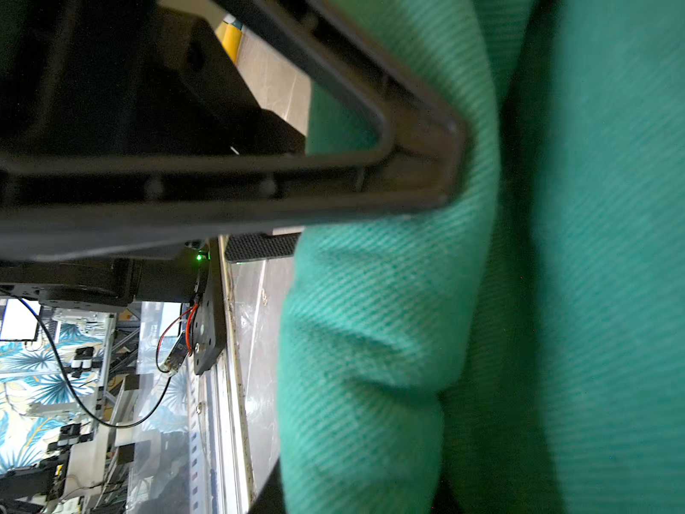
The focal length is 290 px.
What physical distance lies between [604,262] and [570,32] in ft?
0.137

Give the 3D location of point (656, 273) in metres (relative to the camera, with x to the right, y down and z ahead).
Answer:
(0.050, 0.003, 0.045)

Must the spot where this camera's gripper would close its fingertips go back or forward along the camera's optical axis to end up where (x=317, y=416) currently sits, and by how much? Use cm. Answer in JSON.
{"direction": "back", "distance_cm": 4.3}

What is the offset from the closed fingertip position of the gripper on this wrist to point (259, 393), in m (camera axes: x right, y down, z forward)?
(-0.061, 0.040, 0.110)

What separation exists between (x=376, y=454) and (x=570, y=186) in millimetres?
59

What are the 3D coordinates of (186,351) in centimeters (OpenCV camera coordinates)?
(-17.9, 10.1, 33.2)

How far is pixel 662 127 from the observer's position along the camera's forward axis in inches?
1.76

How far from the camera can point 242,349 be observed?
0.779ft

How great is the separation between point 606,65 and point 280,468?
3.64 inches

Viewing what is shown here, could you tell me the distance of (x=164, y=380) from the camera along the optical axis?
0.427 meters

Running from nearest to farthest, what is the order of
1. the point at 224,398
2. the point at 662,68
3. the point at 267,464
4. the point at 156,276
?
the point at 662,68 → the point at 267,464 → the point at 224,398 → the point at 156,276

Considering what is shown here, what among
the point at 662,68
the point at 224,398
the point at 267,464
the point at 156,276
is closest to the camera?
the point at 662,68

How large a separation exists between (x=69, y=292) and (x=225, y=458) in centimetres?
19.3

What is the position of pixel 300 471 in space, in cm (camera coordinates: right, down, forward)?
(-0.7, 3.6, 5.2)

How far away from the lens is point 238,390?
0.764ft

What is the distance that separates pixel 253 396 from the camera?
212 mm

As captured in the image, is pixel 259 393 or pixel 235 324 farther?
pixel 235 324

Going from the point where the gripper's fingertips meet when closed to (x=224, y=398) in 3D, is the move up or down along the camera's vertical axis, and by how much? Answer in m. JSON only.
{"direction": "down", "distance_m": 0.063}

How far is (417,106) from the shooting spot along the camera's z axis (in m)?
0.055

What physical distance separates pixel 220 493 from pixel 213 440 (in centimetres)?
3.9

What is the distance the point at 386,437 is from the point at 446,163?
0.157 ft

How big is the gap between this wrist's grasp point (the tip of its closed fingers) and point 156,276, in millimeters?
293

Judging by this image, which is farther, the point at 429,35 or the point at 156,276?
the point at 156,276

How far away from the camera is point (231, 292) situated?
272 millimetres

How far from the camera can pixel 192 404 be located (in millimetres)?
315

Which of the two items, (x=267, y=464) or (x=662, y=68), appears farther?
(x=267, y=464)

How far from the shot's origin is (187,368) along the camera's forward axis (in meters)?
0.347
